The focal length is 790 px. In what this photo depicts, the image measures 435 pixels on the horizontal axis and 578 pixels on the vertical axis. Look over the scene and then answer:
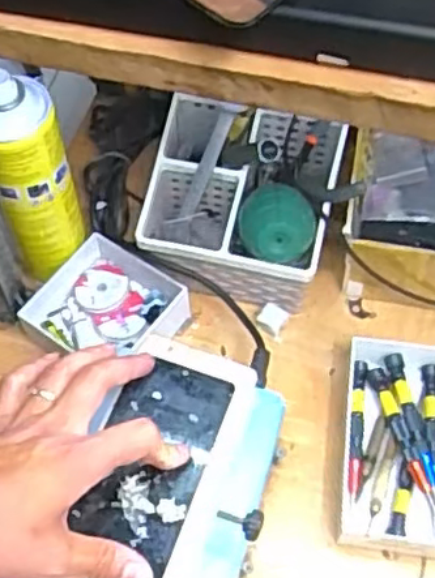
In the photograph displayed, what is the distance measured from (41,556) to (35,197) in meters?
0.282

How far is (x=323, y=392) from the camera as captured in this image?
25.36 inches

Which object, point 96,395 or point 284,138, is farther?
point 284,138

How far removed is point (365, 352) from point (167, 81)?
14.92 inches

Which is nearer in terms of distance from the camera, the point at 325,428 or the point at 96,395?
the point at 96,395

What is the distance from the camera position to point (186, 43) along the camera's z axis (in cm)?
29.5

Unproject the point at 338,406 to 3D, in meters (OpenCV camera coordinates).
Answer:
(0.097, 0.094, 0.637)

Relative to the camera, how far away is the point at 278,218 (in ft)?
1.943

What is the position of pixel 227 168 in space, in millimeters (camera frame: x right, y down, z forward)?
(8, -98, 641)

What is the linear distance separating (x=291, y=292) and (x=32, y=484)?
304 millimetres

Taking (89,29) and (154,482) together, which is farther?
(154,482)

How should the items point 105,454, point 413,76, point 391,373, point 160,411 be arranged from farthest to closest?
point 391,373, point 160,411, point 105,454, point 413,76

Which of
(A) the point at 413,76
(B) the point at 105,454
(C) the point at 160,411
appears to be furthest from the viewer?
(C) the point at 160,411

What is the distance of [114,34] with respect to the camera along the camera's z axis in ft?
0.985

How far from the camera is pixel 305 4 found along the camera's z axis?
0.272m

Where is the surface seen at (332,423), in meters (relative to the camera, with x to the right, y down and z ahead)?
(0.090, 0.106, 0.630)

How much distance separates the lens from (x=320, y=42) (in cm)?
27.8

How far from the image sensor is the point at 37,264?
0.670 meters

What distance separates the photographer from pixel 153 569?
45.2 centimetres

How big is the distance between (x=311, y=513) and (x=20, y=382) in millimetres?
250

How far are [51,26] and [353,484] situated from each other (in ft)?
1.390

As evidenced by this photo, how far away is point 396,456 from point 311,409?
77mm

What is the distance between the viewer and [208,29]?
0.285 m
